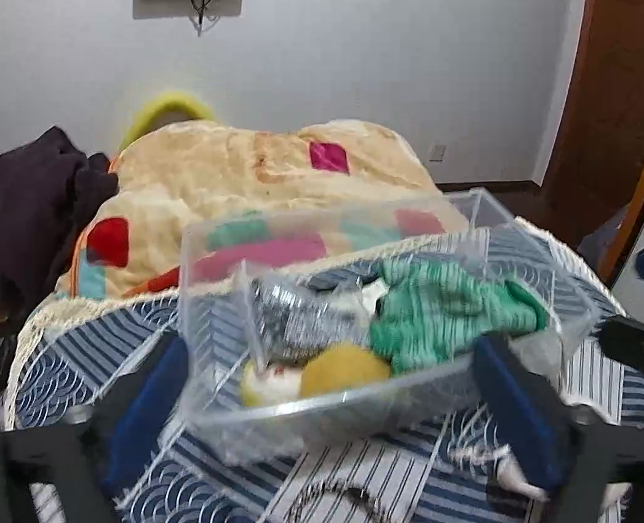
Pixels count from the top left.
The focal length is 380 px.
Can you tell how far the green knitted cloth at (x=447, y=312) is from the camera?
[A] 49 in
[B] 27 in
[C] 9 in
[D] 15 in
C
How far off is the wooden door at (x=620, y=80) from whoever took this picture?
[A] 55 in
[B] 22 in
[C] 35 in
A
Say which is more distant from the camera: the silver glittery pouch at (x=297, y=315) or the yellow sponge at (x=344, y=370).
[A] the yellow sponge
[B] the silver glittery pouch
B
